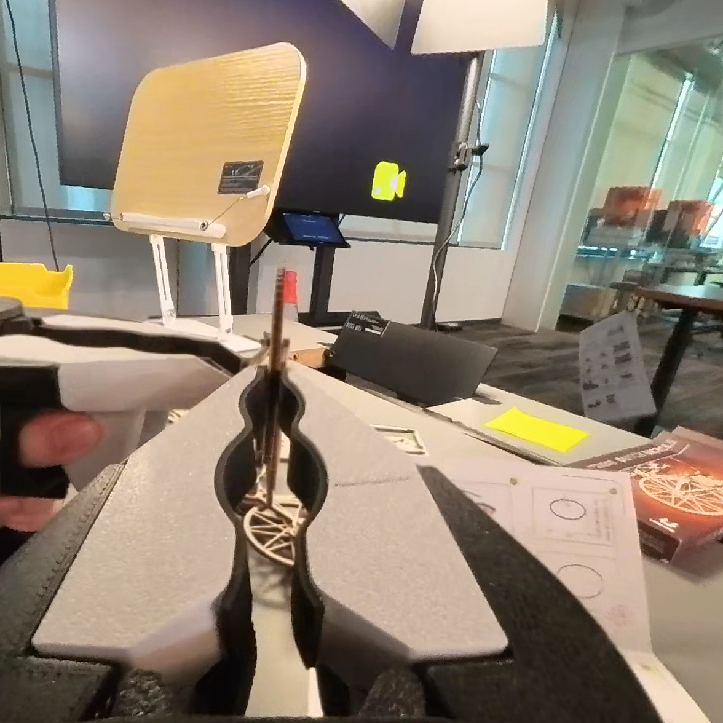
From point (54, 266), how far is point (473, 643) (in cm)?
307.0

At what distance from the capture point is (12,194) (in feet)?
7.816

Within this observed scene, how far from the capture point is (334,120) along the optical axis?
1.914 metres

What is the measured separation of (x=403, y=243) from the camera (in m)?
4.486

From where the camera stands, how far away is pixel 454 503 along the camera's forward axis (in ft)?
0.292

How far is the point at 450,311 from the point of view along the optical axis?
5.190 m

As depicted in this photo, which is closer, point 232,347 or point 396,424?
point 396,424

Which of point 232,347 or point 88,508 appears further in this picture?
point 232,347

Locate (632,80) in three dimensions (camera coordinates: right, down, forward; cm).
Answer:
(248.2, -260.9, 557.2)

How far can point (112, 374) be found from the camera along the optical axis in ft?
0.482

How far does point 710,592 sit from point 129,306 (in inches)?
121.96

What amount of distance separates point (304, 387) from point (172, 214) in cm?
65.2

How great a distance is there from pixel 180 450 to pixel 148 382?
0.067 m

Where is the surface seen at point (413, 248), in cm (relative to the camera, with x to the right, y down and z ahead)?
(40.6, -95.4, 459.0)

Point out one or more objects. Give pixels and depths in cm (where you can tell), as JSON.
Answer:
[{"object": "instruction sheet", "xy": [578, 529], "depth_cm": 27.1}, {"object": "wheel", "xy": [281, 324]}, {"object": "wooden book stand", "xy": [208, 146], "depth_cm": 66.6}]

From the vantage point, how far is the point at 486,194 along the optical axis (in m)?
5.111

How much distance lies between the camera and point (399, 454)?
0.329ft
